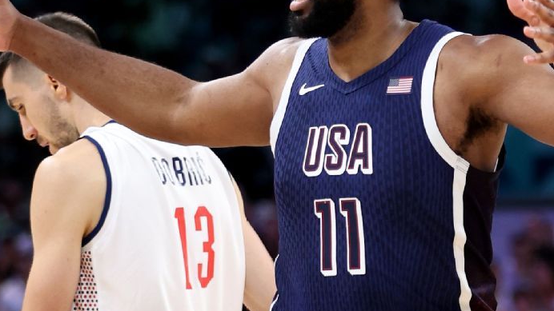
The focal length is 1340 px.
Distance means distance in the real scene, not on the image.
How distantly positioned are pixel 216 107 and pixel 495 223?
7.93 metres

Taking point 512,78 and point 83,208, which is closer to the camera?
point 512,78

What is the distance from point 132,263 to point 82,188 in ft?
0.96

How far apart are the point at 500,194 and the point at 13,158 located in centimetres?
492

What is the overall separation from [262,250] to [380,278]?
1321mm

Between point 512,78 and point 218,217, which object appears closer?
point 512,78

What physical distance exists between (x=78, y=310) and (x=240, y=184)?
8.17m

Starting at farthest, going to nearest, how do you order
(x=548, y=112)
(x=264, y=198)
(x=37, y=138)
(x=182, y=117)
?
(x=264, y=198), (x=37, y=138), (x=182, y=117), (x=548, y=112)

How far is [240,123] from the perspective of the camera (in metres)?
4.00

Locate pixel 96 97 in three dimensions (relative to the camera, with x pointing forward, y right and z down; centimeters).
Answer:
(397, -53, -17)

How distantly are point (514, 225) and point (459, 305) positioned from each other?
819 cm

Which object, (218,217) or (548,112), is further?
(218,217)

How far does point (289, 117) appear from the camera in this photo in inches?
150

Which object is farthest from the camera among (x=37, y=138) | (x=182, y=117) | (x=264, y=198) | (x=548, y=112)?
(x=264, y=198)

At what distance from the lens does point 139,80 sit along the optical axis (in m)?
4.01

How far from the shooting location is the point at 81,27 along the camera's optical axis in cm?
470

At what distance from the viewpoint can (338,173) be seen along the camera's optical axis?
3.61 metres

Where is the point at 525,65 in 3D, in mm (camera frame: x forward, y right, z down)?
(3448, 645, -235)

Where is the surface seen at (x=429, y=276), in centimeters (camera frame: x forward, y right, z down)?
(355, 41, 32)

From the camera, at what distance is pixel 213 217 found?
454 cm

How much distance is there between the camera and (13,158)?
13.6 m

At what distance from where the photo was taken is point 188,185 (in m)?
4.52

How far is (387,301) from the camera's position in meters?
3.53
